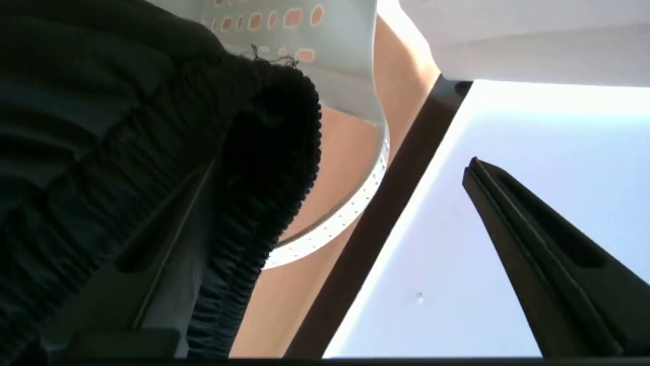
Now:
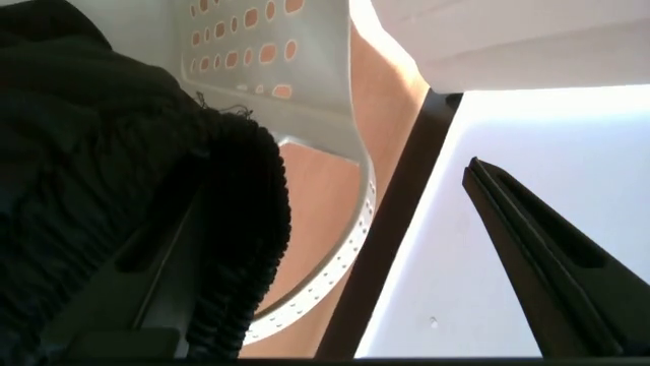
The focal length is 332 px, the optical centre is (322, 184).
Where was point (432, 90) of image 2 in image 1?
[442, 77]
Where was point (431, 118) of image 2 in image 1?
[438, 104]
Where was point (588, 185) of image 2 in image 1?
[582, 181]
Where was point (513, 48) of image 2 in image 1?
[528, 41]
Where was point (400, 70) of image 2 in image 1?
[413, 54]
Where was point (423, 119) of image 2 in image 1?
[430, 104]
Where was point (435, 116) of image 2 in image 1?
[442, 102]
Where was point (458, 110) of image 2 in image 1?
[466, 98]
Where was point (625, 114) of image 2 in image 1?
[627, 116]
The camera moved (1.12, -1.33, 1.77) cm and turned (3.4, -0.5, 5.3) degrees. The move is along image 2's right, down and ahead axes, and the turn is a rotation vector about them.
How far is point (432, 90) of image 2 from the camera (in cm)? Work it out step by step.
In image 1: (442, 77)
Lens distortion: small
With the camera's turn undone = (442, 77) rotated by (-3.4, 0.5, -5.3) degrees = (434, 88)
Disparity in x = 434 - 432 = 2 px, too small to triangulate
Depth by eye ≈ 81.3 cm
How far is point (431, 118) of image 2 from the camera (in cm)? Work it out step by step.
In image 1: (438, 104)
Lens distortion: small
With the camera's turn undone = (438, 104) rotated by (-3.4, 0.5, -5.3) degrees = (433, 114)
Disparity in y = 114 - 118 = -4 px, too small to triangulate
Depth by eye ≈ 78.1 cm
